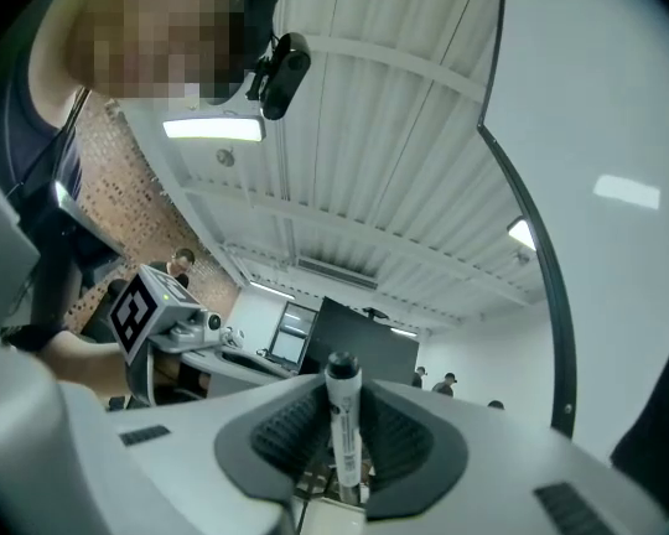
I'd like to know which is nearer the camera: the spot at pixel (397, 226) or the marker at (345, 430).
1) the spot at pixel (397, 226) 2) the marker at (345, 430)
2
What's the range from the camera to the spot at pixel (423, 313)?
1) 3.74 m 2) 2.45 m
1
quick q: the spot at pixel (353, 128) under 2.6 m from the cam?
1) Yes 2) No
1
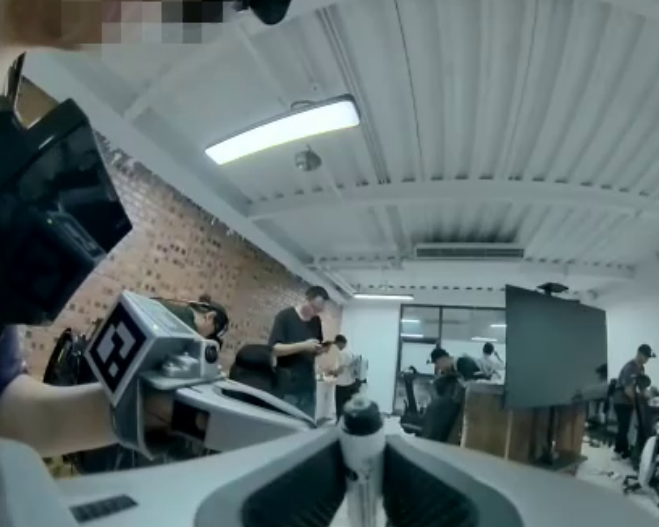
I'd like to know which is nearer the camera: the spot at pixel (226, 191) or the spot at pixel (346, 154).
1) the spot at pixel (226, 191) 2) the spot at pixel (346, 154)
2
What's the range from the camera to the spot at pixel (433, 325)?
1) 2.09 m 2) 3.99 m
2
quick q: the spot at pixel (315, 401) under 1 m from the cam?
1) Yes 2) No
2
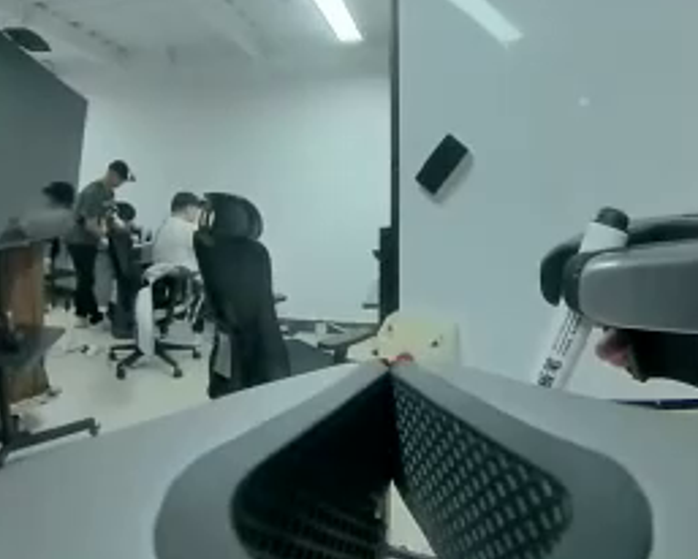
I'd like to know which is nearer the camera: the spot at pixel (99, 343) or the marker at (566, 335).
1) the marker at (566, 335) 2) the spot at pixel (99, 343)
1
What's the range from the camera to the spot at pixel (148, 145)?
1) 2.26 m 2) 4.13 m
2
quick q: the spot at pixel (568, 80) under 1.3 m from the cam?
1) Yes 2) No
1
